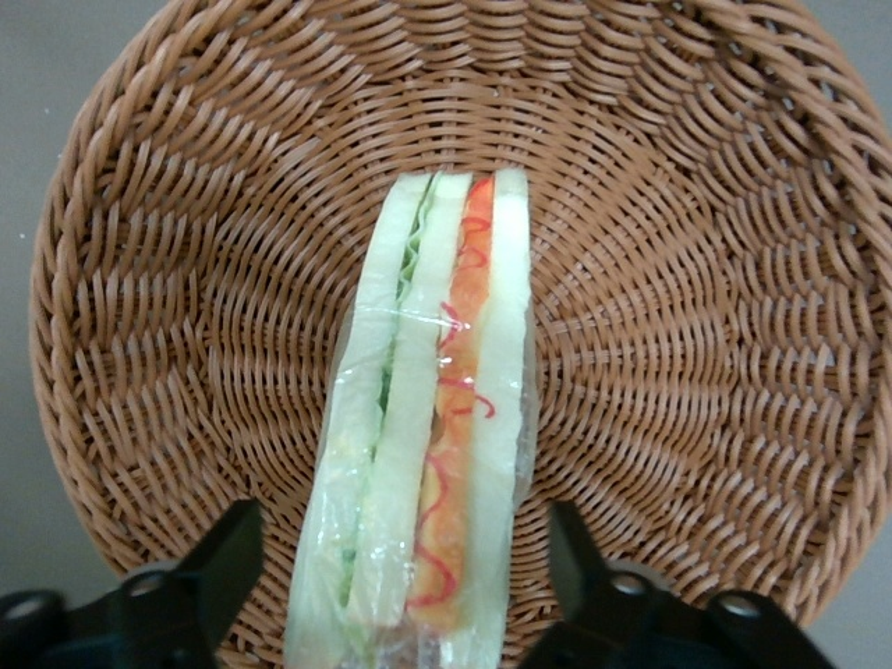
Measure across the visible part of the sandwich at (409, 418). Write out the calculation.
Real size ≈ 5.1 cm
Opposite edges: (326, 409), (522, 432)
Apparent size = √((522 - 326)² + (432 - 409)²) = 197 px
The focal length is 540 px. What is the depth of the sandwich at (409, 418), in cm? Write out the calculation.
Depth = focal length × real size / apparent size = 540 × 5.1 / 197 = 14.0 cm
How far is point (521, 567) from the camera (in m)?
0.236
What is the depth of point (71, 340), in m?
0.182
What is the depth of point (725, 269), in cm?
20.7
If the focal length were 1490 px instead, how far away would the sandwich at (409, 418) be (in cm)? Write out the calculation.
Depth = focal length × real size / apparent size = 1490 × 5.1 / 197 = 38.6 cm
